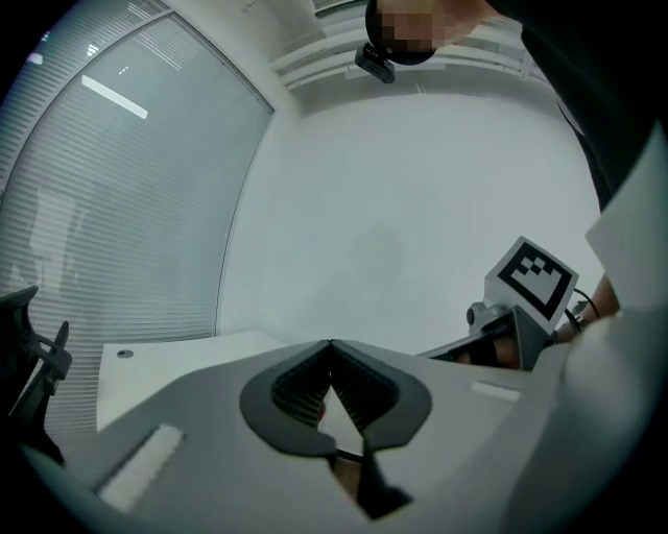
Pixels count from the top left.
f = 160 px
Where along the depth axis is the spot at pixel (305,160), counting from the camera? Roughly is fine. 105 centimeters
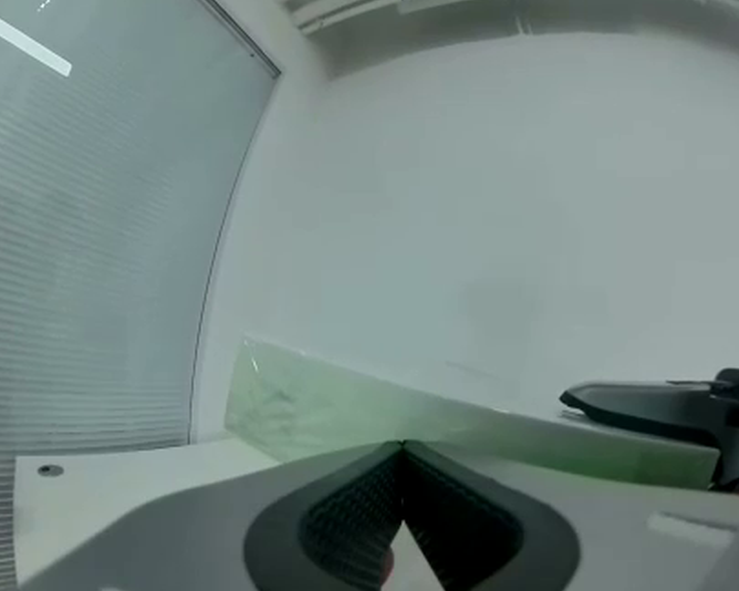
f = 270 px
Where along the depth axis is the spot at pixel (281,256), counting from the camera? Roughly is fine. 122 centimeters
